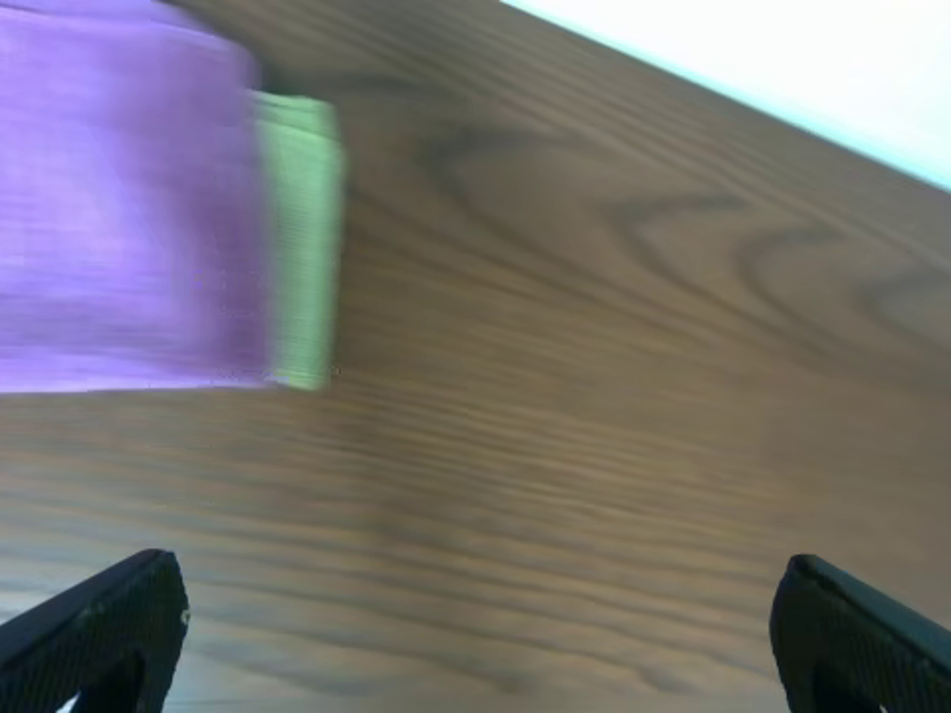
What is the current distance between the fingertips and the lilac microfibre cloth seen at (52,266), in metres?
About 0.180 m
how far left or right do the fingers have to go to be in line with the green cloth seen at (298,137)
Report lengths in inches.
2.8 in to the left
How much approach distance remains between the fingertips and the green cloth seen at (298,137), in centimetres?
About 20.2 cm
